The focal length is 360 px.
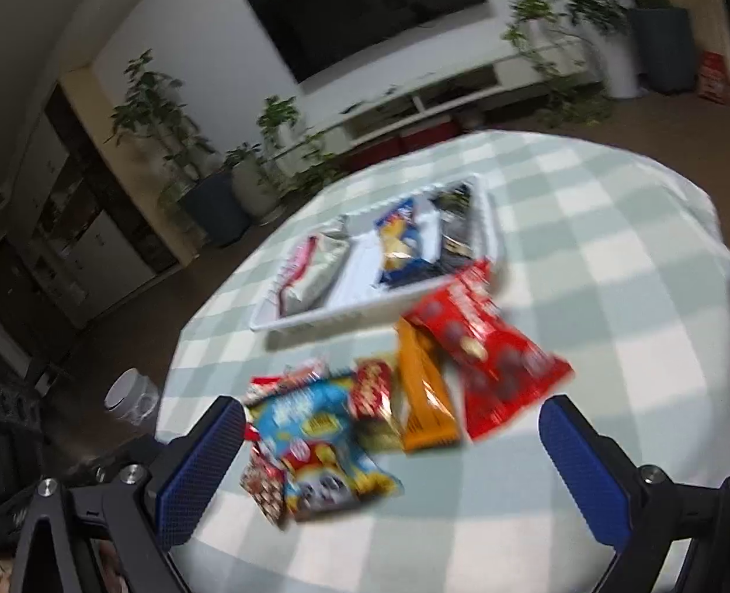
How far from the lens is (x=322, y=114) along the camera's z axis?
225.3 cm

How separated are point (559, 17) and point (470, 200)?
198.7 centimetres

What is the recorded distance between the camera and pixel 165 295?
9.023ft

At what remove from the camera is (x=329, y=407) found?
20.9 cm

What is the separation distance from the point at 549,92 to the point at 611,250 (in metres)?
1.975

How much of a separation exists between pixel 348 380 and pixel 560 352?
14.3 cm

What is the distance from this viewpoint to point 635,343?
7.25 inches

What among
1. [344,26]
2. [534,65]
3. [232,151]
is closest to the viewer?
[534,65]

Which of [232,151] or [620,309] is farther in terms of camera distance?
[232,151]

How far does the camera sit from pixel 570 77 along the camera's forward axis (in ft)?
4.798

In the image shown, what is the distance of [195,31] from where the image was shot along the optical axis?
6.200 ft

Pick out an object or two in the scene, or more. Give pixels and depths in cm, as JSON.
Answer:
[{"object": "red bag", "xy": [486, 344], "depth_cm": 19.9}, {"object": "orange bar", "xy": [425, 396], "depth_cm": 22.2}, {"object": "low white TV shelf", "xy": [448, 96], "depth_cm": 188.6}]

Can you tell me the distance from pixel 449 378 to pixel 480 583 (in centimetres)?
14.5

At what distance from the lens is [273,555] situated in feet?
0.652

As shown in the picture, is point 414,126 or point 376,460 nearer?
point 376,460

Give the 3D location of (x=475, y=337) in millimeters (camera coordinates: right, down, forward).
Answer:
(65, 24, 206)

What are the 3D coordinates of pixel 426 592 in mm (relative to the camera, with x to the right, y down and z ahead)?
(29, 159, 142)

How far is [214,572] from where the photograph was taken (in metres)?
0.202
